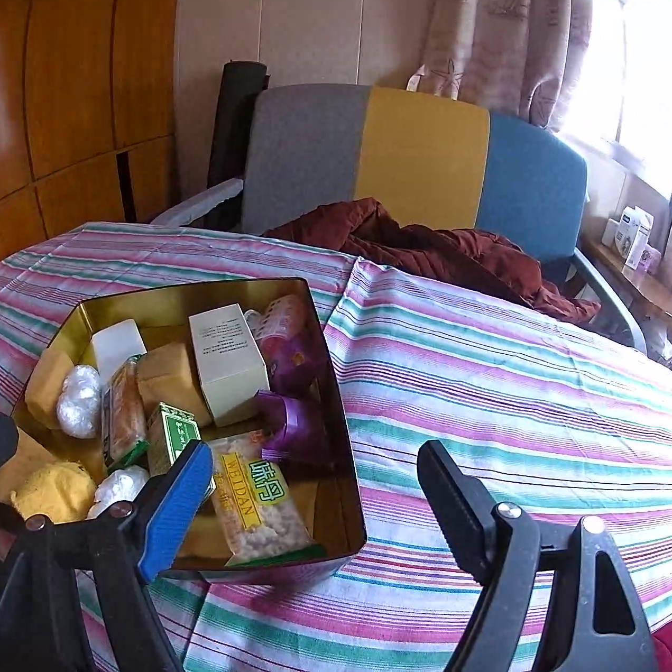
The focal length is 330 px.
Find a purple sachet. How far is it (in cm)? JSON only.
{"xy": [295, 424], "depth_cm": 22.1}
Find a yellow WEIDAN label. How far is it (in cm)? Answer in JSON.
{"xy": [231, 463], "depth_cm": 20.7}
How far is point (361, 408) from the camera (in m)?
0.29
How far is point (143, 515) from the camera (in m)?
0.07
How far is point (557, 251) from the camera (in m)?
0.79
